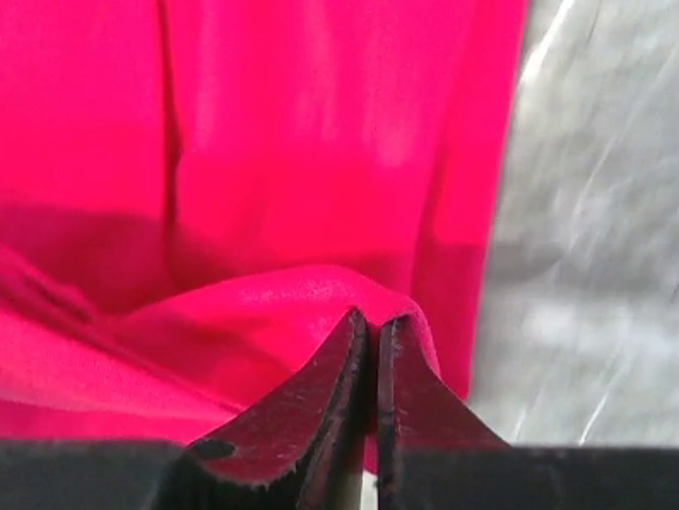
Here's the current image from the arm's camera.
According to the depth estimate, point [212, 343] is 8in from the camera.
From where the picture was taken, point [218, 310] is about 8in away.
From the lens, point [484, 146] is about 8in away.
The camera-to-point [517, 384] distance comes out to 9in.
